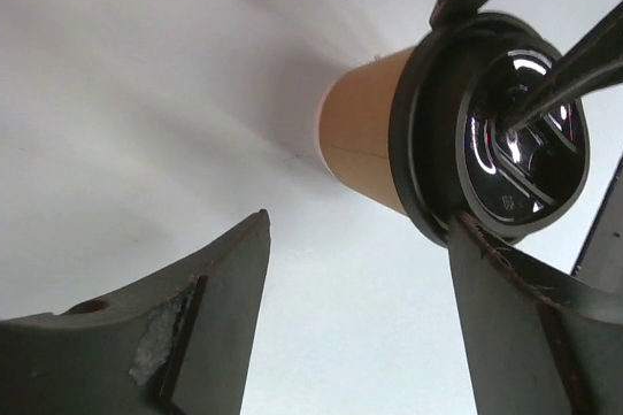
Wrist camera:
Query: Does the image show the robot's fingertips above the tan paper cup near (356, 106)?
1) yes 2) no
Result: 2)
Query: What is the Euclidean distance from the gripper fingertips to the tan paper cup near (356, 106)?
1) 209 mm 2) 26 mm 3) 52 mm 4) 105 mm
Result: 3)
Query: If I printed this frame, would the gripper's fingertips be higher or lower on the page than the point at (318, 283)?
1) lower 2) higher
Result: 2)
